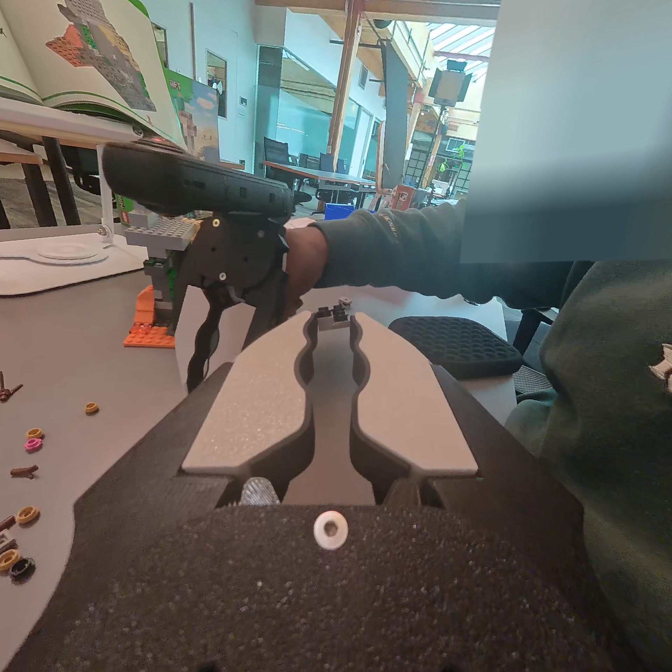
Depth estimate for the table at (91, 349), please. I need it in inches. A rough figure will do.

~10in

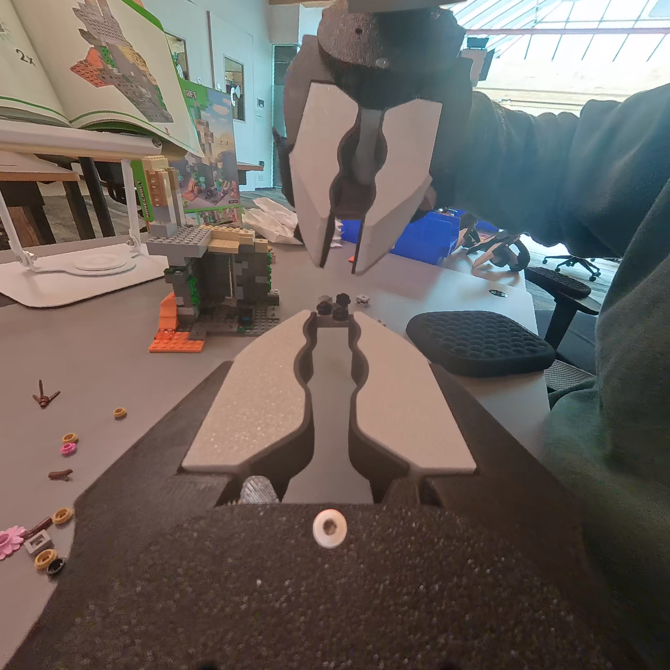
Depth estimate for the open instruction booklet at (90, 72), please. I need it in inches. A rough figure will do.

~13in

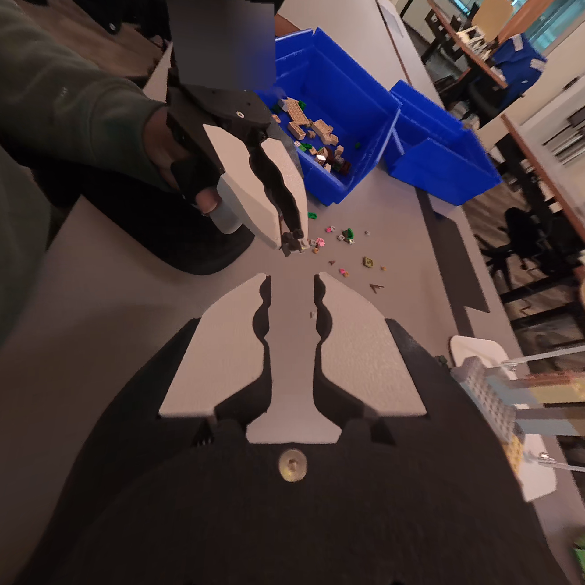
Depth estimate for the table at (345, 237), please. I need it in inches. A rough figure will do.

~16in

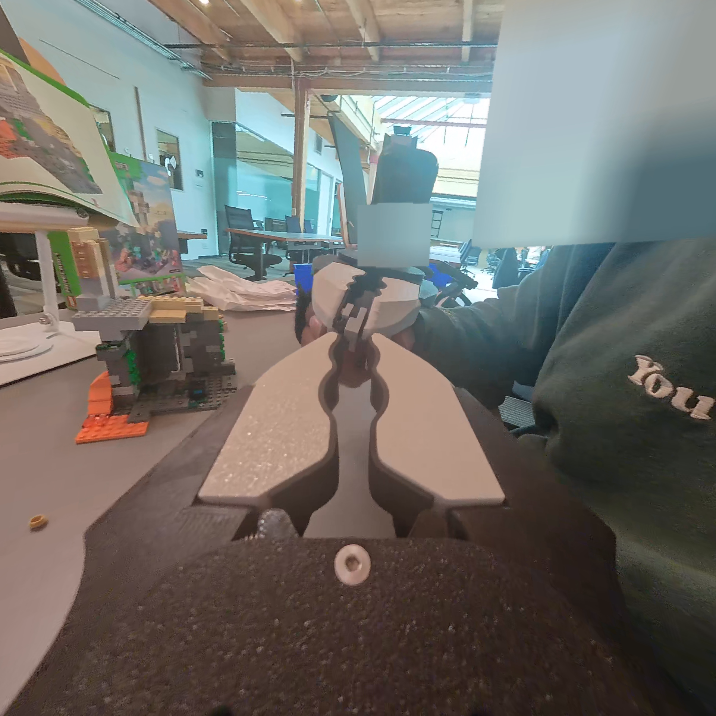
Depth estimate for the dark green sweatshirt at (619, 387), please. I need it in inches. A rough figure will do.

~8in

